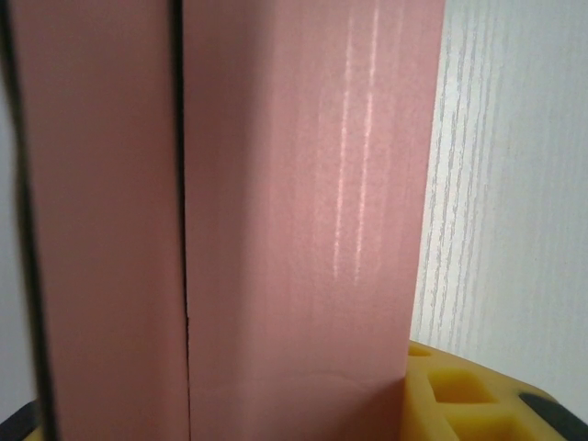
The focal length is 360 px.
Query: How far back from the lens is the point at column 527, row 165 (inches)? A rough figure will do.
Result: about 6 inches
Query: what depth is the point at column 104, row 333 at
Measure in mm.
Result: about 55 millimetres
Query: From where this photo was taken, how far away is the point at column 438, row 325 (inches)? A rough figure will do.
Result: about 6 inches
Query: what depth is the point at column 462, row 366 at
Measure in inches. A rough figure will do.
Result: about 3 inches
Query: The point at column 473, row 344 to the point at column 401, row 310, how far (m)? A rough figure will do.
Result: about 0.13 metres
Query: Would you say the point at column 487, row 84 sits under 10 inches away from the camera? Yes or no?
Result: yes
